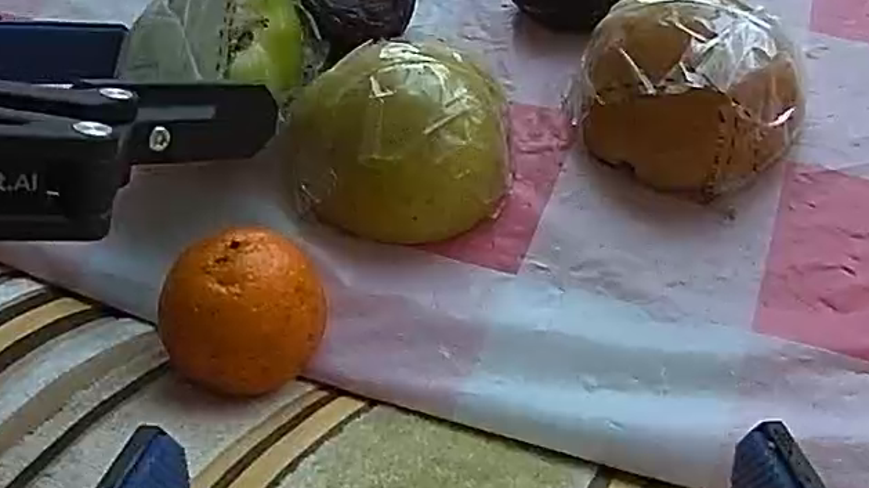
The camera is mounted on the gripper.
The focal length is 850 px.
(1) Width of the orange please.
Solution: About 3.6 centimetres
(2) I'd like the distance from the camera to the brown fruit at (690, 79).
Solution: About 19.6 centimetres
(3) What's the depth of the orange in this frame?
Solution: About 17.3 centimetres
